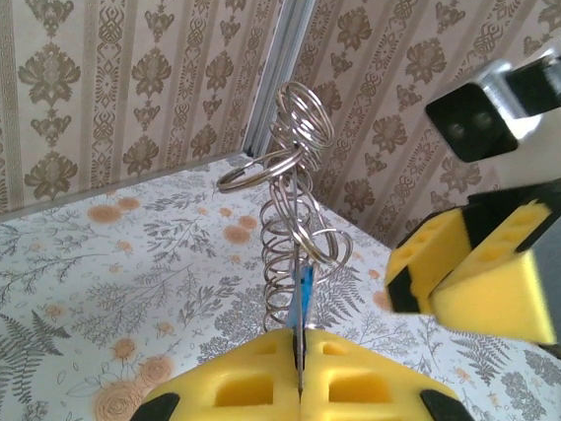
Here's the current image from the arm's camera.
The distance between the camera and the point at (525, 368) comes out to 52.6 cm.
The distance between the camera and the point at (502, 166) comes out to 19.0 cm.
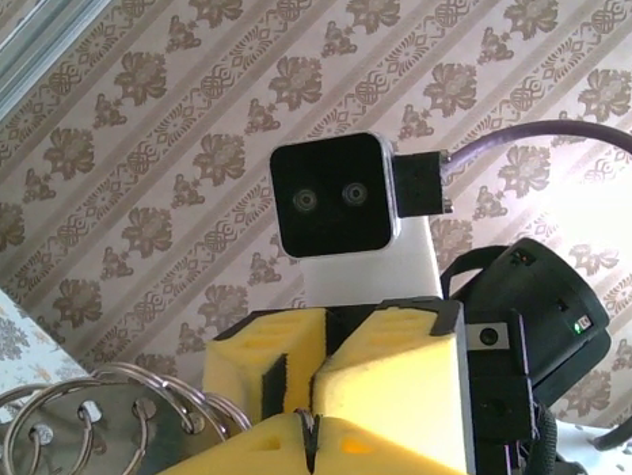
The distance between the camera and the point at (544, 87) comes out to 67.5 cm.
The distance between the camera and the point at (589, 468) comes out to 29.4 cm.
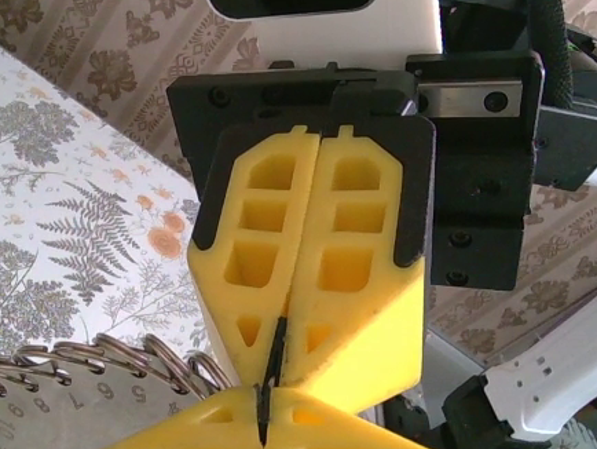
The distance between the camera and the point at (486, 98) comes out to 14.7 cm.
The distance between the camera and the point at (544, 430) comes out to 50.2 cm.
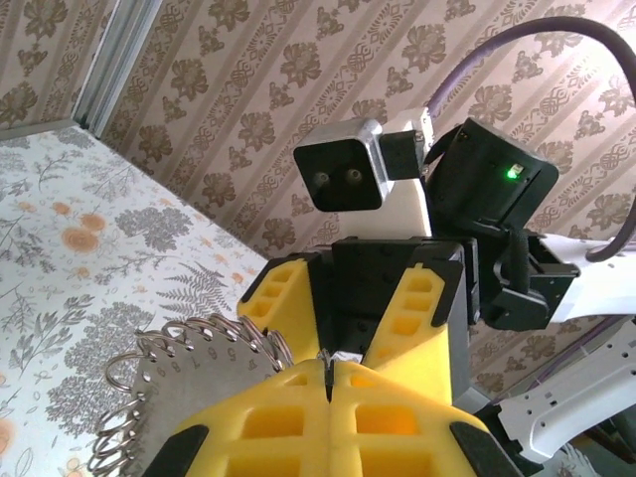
The distance between the camera and the point at (482, 93) comes out to 61.2 cm.
The distance between the camera and the point at (108, 334) comes out to 40.2 cm.
